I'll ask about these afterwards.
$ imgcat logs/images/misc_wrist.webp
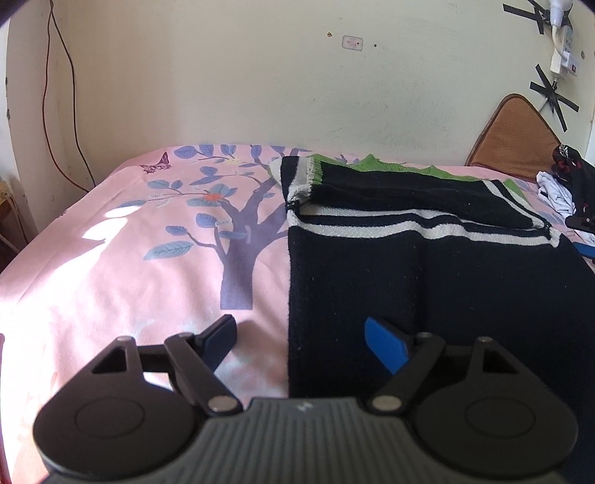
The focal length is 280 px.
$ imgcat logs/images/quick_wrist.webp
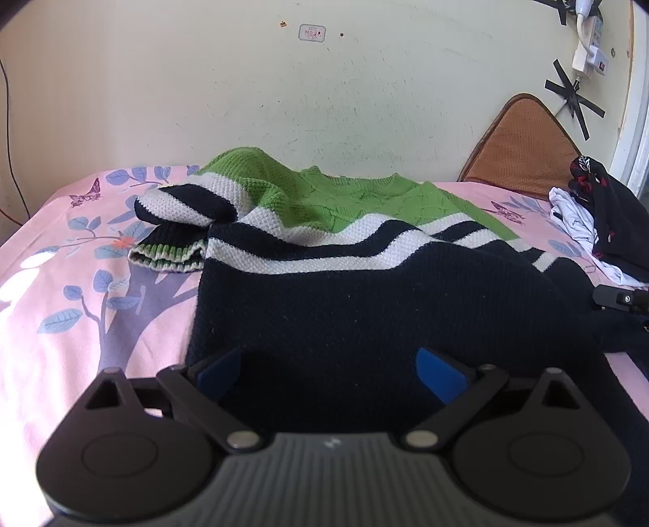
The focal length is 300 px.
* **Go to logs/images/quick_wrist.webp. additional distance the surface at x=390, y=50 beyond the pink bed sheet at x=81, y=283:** 14.3 cm
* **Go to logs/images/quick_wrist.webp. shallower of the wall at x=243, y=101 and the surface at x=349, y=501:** The surface at x=349, y=501
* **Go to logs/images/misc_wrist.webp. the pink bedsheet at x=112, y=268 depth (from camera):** 19.7 cm
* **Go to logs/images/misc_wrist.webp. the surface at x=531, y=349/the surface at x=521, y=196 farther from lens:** The surface at x=521, y=196
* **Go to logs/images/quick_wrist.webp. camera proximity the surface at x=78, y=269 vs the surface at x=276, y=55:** The surface at x=78, y=269
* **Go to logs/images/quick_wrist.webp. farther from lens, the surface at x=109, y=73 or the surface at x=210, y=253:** The surface at x=109, y=73
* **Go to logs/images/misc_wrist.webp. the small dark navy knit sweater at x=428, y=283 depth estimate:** 19.7 cm
